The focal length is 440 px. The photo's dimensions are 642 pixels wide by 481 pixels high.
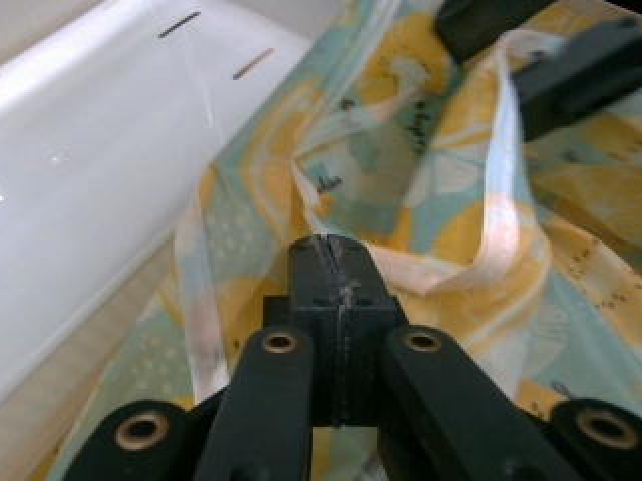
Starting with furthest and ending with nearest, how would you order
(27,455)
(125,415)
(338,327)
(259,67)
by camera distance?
(259,67) > (27,455) > (338,327) > (125,415)

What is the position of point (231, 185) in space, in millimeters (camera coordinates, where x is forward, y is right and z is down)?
(118, -25, -15)

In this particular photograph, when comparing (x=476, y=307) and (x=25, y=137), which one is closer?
(x=476, y=307)

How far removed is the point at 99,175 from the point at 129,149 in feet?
0.069

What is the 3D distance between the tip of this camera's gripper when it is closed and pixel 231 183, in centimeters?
3.5

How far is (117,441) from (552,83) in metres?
0.118

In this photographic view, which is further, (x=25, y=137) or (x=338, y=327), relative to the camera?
(x=25, y=137)

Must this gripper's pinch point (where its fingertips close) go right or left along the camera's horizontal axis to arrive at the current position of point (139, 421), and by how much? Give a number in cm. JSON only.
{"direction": "left", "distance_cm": 2.6}

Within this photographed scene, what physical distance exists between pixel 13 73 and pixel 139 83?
8.5 cm

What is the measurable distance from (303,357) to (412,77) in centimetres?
11.6

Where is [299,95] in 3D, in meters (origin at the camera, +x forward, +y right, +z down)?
(0.126, -0.006, -0.042)

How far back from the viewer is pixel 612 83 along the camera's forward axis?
126 millimetres

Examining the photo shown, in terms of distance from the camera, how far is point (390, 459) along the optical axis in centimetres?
7.2

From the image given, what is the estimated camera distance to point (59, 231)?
198mm

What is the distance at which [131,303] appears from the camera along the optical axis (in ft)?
0.593

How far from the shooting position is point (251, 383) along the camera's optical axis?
0.198 ft

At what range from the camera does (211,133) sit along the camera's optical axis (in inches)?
9.05

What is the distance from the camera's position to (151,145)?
0.226 m

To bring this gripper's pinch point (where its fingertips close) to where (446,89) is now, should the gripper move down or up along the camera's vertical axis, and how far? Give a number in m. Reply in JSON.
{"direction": "up", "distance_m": 0.060}

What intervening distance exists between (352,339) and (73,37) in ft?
0.981

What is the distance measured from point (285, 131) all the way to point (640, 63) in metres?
0.096

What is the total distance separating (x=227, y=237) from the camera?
0.114 m

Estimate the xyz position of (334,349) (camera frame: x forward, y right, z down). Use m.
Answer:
(0.078, 0.002, 0.019)

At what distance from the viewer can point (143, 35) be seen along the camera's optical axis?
273 millimetres

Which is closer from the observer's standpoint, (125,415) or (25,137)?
(125,415)

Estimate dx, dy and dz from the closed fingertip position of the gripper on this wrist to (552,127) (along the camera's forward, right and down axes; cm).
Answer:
(1.4, 6.4, -4.0)

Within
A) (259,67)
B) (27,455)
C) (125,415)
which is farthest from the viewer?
(259,67)
